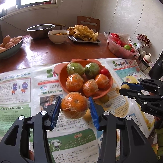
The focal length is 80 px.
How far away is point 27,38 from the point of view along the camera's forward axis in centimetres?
36.8

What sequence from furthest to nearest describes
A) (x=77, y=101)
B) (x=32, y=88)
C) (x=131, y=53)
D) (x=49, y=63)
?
(x=131, y=53) → (x=49, y=63) → (x=32, y=88) → (x=77, y=101)

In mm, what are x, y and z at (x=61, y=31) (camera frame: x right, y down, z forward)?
(-108, -289, 370)

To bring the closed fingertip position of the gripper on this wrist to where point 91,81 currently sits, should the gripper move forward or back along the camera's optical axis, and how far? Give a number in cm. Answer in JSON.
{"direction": "forward", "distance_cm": 5.6}

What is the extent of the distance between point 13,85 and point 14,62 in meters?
0.128

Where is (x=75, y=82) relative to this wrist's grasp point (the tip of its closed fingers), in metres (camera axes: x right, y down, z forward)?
(-0.002, -0.030, 0.044)

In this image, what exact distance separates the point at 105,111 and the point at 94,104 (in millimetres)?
22

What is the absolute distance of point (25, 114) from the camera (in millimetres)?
129

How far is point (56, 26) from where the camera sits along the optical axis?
0.897m

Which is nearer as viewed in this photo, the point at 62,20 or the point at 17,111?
the point at 17,111

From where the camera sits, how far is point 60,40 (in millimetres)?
331

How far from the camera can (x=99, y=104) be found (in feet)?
0.625

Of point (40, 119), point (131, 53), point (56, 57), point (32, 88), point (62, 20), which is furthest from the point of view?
point (62, 20)

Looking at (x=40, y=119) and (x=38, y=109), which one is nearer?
(x=40, y=119)

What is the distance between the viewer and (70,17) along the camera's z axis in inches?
35.91

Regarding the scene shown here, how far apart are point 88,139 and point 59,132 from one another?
0.065 meters

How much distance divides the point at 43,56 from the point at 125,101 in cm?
34.2

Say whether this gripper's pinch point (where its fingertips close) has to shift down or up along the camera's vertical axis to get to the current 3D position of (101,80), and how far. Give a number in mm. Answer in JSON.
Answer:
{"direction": "up", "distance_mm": 36}

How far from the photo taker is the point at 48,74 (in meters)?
0.210

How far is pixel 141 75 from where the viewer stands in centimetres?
34.0

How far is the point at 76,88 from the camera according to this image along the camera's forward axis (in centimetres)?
17.5

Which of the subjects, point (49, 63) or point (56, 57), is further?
point (56, 57)

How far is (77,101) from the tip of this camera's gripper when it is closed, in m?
0.032

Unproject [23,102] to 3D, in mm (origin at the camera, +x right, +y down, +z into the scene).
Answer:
(-139, 53, 144)

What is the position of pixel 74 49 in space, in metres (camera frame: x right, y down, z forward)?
(-0.031, -0.154, 0.345)

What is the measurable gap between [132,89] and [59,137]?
0.200 meters

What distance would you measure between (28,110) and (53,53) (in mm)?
236
